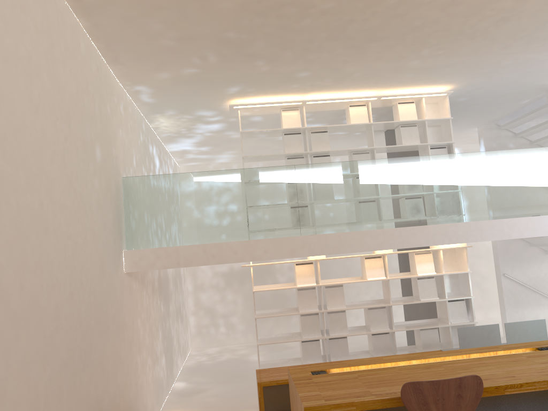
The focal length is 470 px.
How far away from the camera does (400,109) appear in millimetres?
6479

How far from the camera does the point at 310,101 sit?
6207 millimetres

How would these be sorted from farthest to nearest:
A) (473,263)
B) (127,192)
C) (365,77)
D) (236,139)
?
(473,263) > (236,139) > (365,77) > (127,192)

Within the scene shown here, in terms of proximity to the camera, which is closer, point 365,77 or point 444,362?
point 444,362

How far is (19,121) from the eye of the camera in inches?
105

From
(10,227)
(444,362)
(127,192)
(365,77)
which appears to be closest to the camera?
(10,227)

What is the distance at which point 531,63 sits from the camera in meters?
5.72

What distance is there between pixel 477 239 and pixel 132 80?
409cm

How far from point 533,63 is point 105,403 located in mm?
5879

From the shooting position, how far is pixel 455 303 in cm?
628

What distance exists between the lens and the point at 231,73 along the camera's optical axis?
5.20m

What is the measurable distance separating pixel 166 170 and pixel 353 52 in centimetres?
442

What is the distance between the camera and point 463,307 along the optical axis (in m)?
6.28

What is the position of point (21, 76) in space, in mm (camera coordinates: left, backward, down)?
(1451, -2723, -738)

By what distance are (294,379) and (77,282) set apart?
1.73 metres

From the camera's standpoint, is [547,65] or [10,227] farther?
[547,65]

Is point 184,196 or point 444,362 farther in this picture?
point 184,196

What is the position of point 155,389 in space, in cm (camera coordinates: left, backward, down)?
(147, -591, 229)

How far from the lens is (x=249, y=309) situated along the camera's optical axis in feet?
33.1

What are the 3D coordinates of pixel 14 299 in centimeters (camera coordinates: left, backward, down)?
(133, -244, 48)

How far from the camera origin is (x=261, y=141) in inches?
337

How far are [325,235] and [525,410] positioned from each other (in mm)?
2416

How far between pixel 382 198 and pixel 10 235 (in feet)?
12.1
